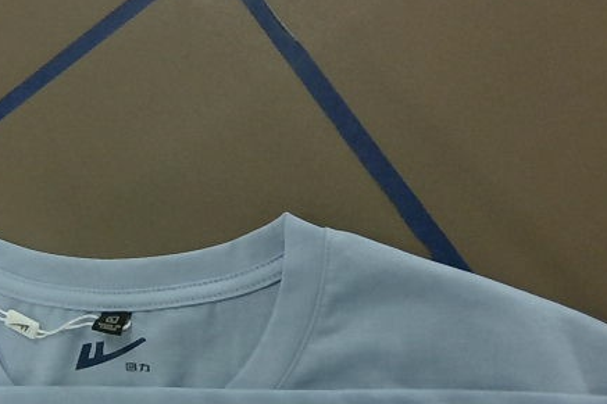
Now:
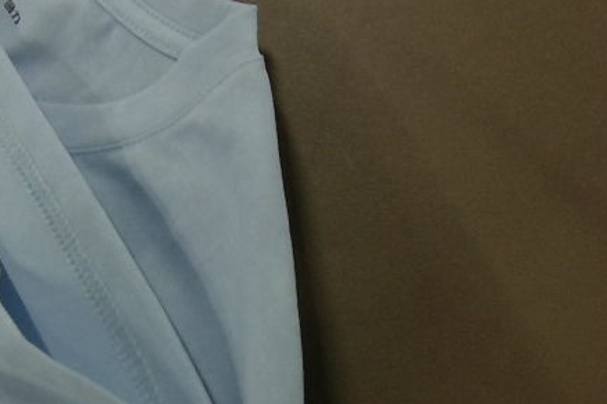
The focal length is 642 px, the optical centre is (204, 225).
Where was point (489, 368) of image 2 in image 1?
out of view
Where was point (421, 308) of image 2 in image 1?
out of view
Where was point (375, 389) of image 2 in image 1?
out of view
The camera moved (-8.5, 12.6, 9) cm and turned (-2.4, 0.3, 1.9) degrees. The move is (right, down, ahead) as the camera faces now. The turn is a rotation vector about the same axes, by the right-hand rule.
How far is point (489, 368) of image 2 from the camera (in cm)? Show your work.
In image 1: out of view, so can't triangulate
Estimated depth ≈ 18.4 cm
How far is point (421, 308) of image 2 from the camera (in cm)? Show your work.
In image 1: out of view, so can't triangulate
Estimated depth ≈ 19.1 cm
